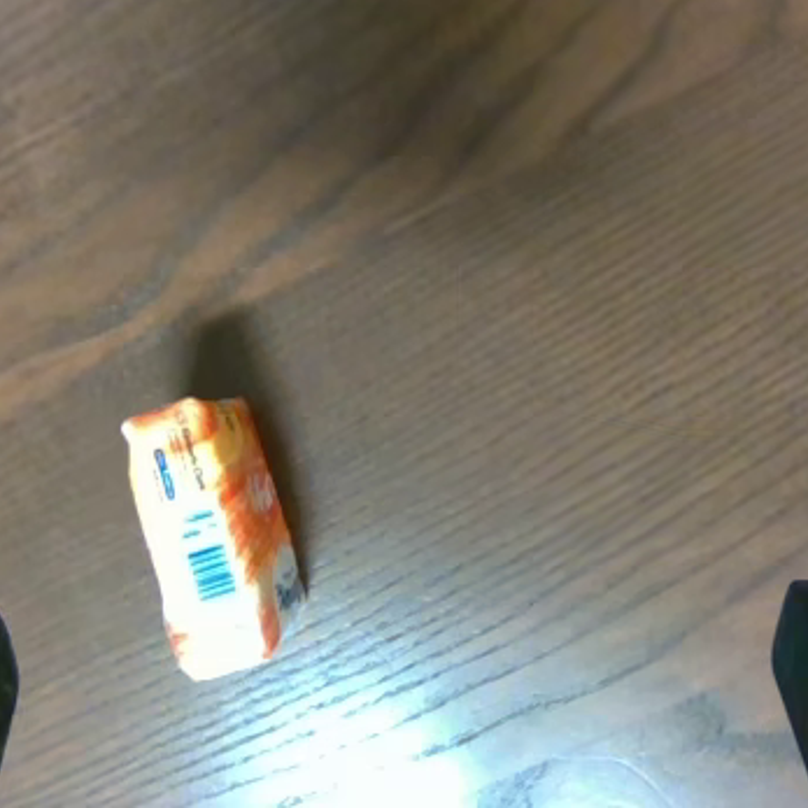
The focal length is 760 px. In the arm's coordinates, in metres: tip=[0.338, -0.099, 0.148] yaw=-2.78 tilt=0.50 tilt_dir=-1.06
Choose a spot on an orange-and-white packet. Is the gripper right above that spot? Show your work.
Orange-and-white packet: at (215, 532)
Spot straight below the gripper: (417, 520)
Error right in the image ≈ -0.053 m
Error up in the image ≈ 0.002 m
Image right, in the arm's axes = (cos(yaw), sin(yaw)) = (cos(-2.78), sin(-2.78)) = (-0.935, -0.354)
Image up, in the arm's axes = (-sin(yaw), cos(yaw)) = (0.354, -0.935)
Move = error right · image right + error up · image up = -0.053 · (-0.935, -0.354) + 0.002 · (0.354, -0.935) = (0.050, 0.017) m
Target = tip + move = (0.338, -0.099) + (0.050, 0.017) = (0.388, -0.082) m
Length of the move = √(0.050² + 0.017²) = 0.053 m
Lined up (within 0.02 m)? 0.053 ≥ 0.02, so no
